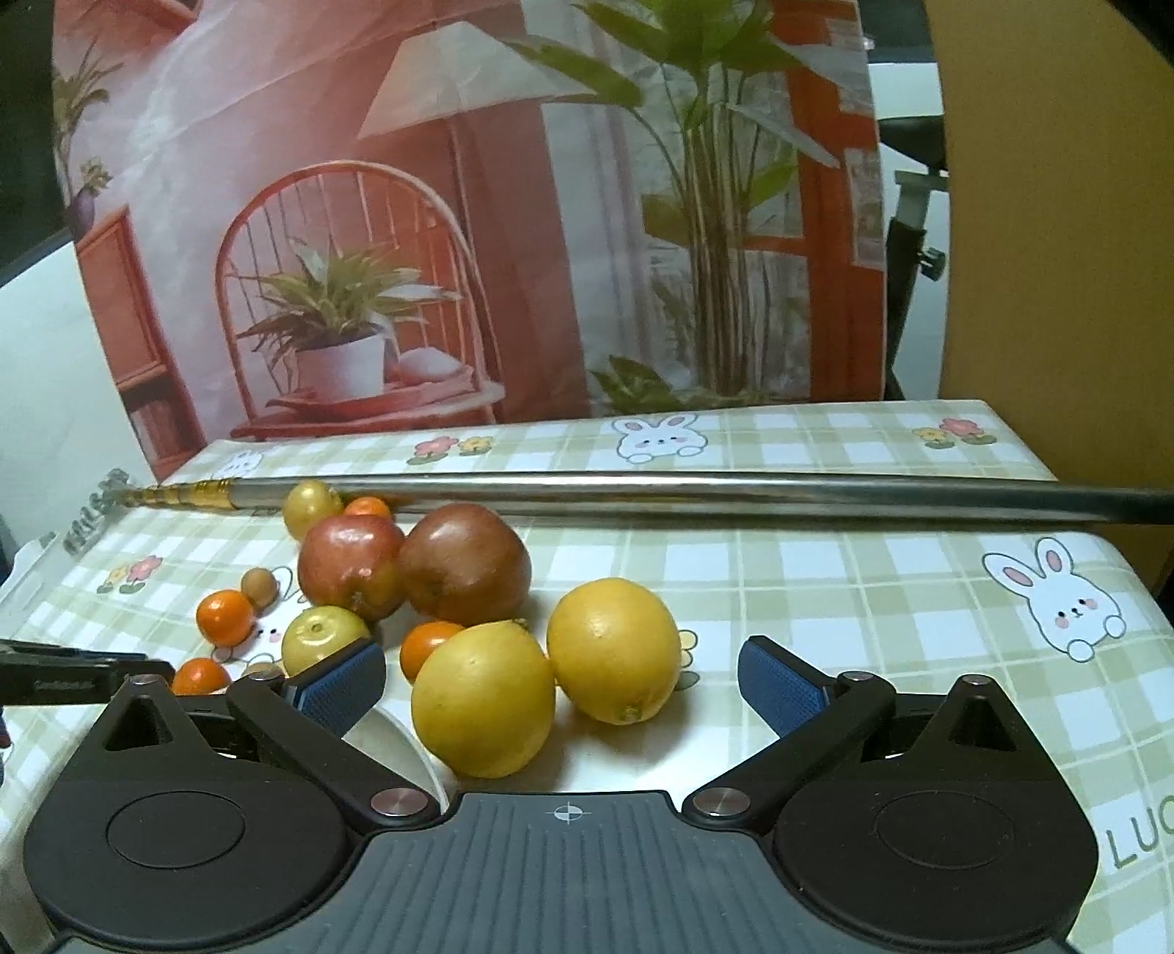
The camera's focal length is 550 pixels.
Poking the red apple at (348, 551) so it moves away from the image's vertical centre line: left or right side? Right
Copying the photo's arrangement of the yellowish round fruit at (613, 643) and the red apple onto a shelf, which side would the red apple occupy, left or right? Left
Which half of the picture would contain the small orange fruit at (226, 617), left or right, after a flip that keeps the top and bottom edges where they are? Right
Which side of the yellowish round fruit at (613, 643), left or right from the camera's view, is nearer to the small orange fruit at (226, 617) for a hand to reach in? Left
